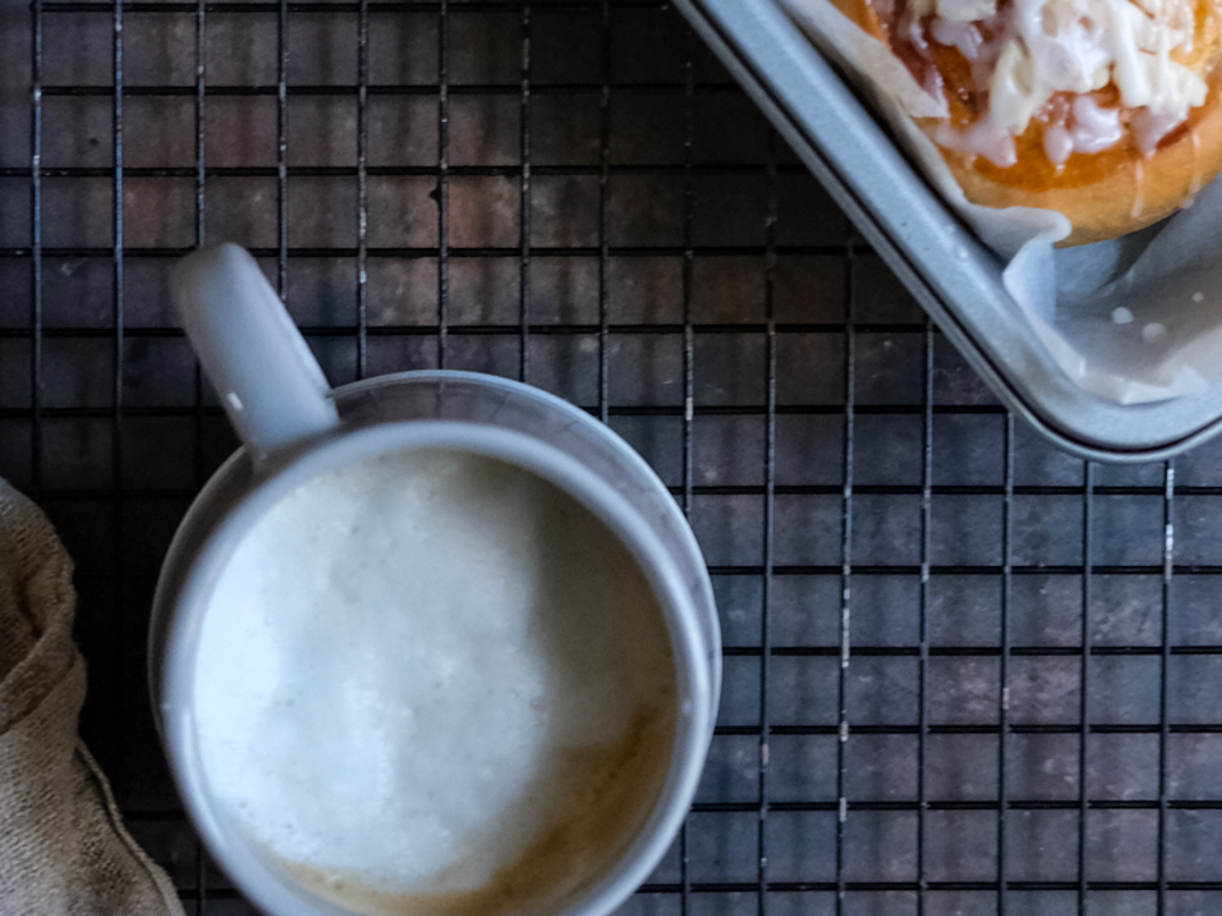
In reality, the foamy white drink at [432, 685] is 0.076 m wide.
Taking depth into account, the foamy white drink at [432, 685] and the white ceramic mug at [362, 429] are 0.049 m apart.
